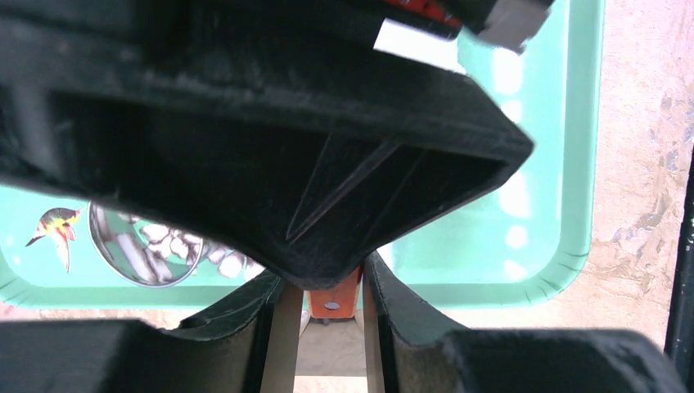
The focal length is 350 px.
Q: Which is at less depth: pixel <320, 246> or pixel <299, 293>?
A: pixel <320, 246>
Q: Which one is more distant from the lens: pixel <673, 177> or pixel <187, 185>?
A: pixel <673, 177>
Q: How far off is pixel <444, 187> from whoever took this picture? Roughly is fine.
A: ~0.07 metres
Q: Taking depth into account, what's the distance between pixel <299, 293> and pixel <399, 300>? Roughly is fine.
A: ~0.05 metres
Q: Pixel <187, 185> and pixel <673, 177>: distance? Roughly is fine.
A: ~0.28 metres
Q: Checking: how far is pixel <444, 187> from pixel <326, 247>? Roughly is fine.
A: ~0.03 metres
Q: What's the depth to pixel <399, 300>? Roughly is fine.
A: ~0.09 metres
